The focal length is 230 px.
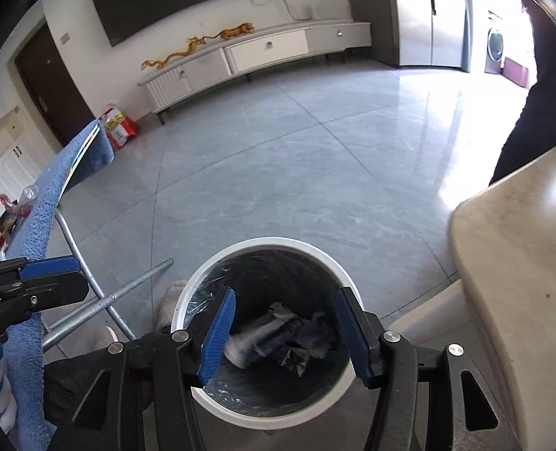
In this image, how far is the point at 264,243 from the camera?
0.30 metres

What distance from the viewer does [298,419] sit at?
0.17 meters

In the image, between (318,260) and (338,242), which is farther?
(338,242)

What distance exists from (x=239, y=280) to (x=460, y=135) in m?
1.08

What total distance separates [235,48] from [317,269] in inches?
63.15

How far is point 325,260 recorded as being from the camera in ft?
0.90

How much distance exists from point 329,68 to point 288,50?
340 millimetres

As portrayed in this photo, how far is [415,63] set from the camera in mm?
1215

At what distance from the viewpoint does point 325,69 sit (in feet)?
4.61

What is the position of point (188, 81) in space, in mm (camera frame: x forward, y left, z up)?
(1284, 634, 1010)

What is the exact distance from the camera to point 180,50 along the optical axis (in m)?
1.22

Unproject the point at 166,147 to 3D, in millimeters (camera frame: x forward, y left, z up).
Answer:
(1172, 654, 461)

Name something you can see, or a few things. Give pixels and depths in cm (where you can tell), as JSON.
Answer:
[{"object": "beige table", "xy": [521, 248]}, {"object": "bin", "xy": [192, 285], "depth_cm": 29.3}]

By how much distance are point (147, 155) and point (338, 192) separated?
1.15 m

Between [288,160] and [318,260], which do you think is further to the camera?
[288,160]

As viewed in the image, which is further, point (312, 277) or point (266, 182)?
point (266, 182)

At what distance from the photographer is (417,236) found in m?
0.53

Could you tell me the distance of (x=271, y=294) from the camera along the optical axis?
0.38 metres
